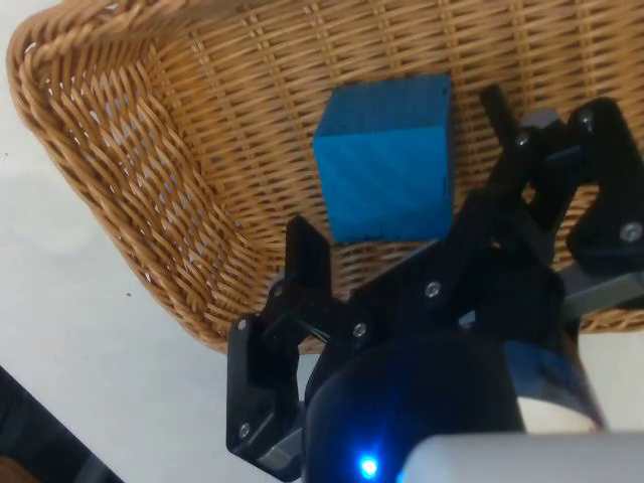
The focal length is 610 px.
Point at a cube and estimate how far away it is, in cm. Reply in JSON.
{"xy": [385, 157], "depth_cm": 22.7}
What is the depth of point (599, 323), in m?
0.263
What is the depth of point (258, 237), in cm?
33.7
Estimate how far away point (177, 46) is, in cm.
27.9
